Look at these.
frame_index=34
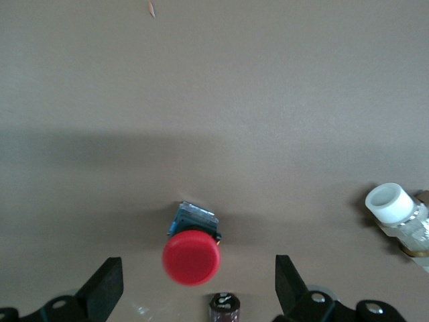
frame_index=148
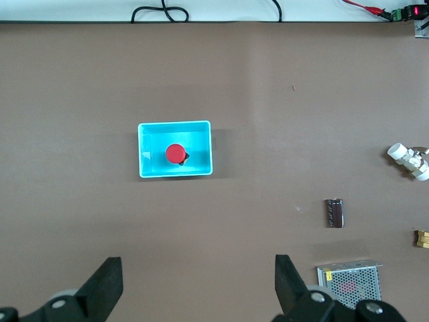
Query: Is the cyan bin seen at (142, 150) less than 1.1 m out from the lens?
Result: Yes.
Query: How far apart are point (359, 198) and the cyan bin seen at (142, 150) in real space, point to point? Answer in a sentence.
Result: In the real scene, point (359, 198) and the cyan bin seen at (142, 150) are separated by 0.492 m, point to point.
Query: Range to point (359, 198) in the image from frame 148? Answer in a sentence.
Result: The z-distance from the camera to point (359, 198) in the image from frame 148 is 0.589 m.
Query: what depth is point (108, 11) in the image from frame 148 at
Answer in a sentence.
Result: The z-distance from the camera to point (108, 11) in the image from frame 148 is 0.593 m.
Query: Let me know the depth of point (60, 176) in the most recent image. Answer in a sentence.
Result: Seen from the camera, point (60, 176) in the most recent image lies at a depth of 0.579 m.
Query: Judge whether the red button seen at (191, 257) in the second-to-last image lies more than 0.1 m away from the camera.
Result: Yes.
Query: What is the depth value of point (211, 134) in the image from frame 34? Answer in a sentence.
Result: The range from the camera to point (211, 134) in the image from frame 34 is 0.238 m.
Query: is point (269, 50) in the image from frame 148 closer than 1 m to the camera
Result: Yes.
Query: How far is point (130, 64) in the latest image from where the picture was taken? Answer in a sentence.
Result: Point (130, 64) in the latest image appears at a camera distance of 0.593 m.
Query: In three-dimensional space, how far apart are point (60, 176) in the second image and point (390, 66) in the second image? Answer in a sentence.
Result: Point (60, 176) in the second image and point (390, 66) in the second image sit about 0.801 m from each other.
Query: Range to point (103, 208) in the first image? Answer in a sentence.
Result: The z-distance from the camera to point (103, 208) in the first image is 0.240 m.
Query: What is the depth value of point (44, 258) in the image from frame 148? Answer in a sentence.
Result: Point (44, 258) in the image from frame 148 sits 0.571 m from the camera.
